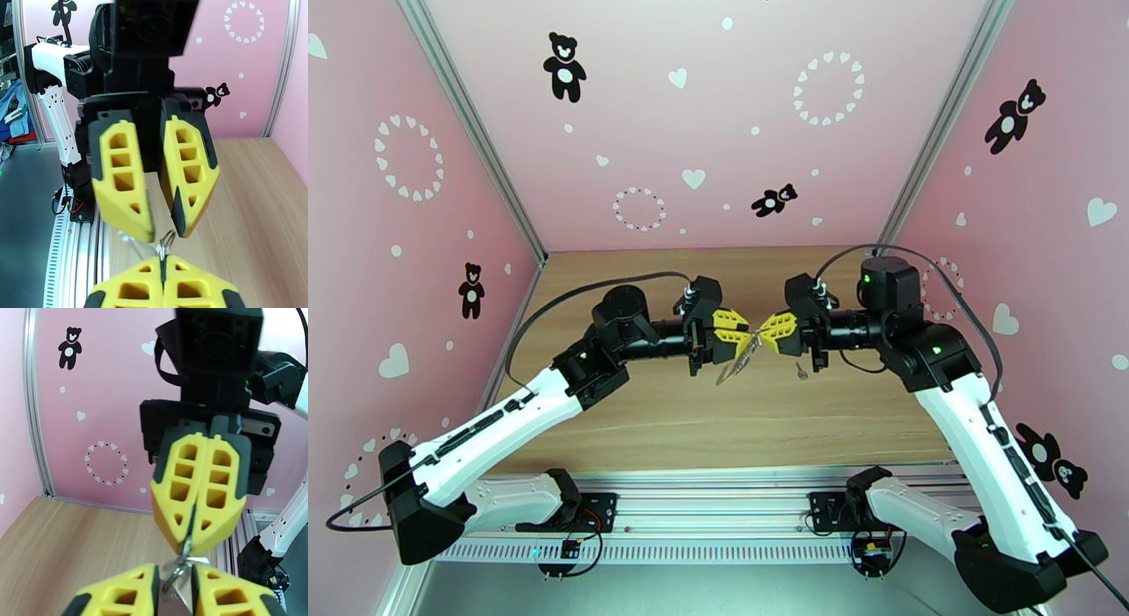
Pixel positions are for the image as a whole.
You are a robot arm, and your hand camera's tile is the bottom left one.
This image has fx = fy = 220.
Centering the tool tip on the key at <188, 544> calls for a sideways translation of 0.004 m right.
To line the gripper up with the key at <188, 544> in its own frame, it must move 0.004 m up.
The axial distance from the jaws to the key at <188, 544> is 0.013 m.
